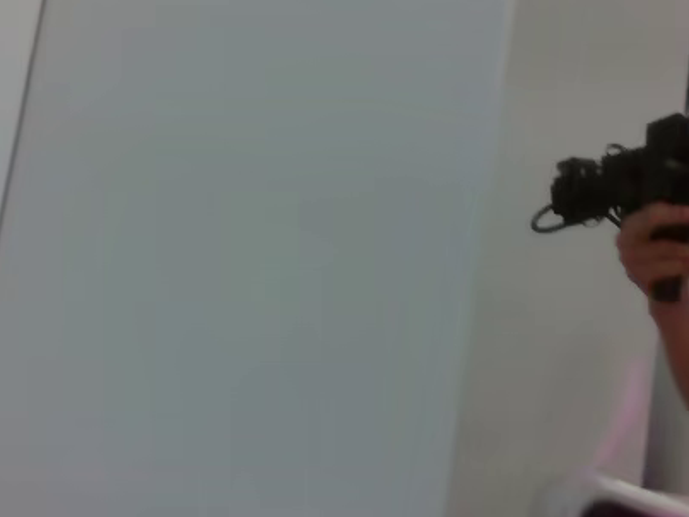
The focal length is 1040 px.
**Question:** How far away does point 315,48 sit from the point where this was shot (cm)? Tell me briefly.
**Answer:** Relative to the camera, point 315,48 sits at a depth of 83.3cm.

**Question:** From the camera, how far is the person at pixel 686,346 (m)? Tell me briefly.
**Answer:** In camera coordinates, the person at pixel 686,346 has a depth of 1.160m.

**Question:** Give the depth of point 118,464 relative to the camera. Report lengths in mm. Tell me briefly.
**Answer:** The z-distance from the camera to point 118,464 is 772mm.

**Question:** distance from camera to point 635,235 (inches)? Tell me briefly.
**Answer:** Point 635,235 lies at roughly 43.3in from the camera.

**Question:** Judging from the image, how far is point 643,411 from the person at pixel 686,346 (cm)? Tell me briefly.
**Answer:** The distance separating point 643,411 and the person at pixel 686,346 is roughly 68.0cm.

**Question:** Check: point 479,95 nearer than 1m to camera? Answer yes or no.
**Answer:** yes

